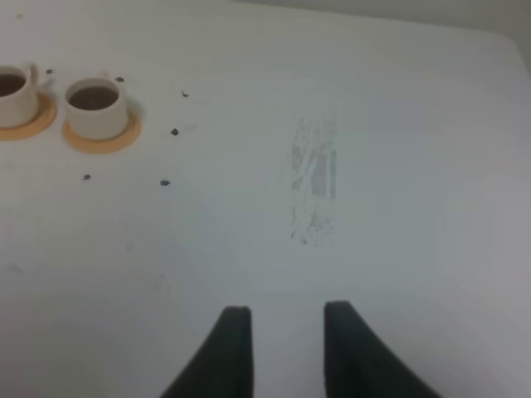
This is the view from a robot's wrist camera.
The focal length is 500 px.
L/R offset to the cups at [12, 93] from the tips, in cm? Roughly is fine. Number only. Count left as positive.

23

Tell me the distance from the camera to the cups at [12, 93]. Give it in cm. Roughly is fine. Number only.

47

